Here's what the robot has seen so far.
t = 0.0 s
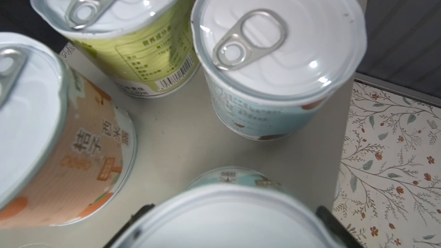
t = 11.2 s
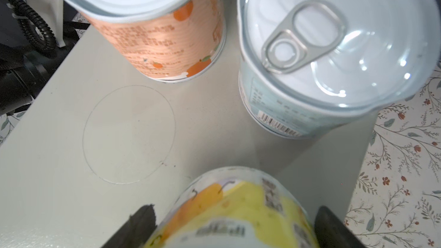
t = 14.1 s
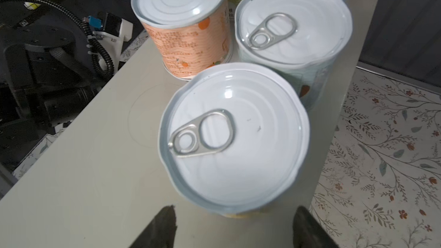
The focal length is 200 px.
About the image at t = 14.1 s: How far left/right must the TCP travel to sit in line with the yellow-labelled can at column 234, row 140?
0.1 centimetres to the right
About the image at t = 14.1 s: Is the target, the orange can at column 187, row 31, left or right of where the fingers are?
Left
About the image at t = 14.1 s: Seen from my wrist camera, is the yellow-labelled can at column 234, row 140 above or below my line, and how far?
2.8 centimetres up
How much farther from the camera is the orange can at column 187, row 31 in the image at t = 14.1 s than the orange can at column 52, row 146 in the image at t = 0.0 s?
7.4 centimetres
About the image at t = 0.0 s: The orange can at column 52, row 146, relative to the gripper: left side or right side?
Left
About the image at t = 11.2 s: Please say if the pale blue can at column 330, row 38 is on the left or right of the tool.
Right
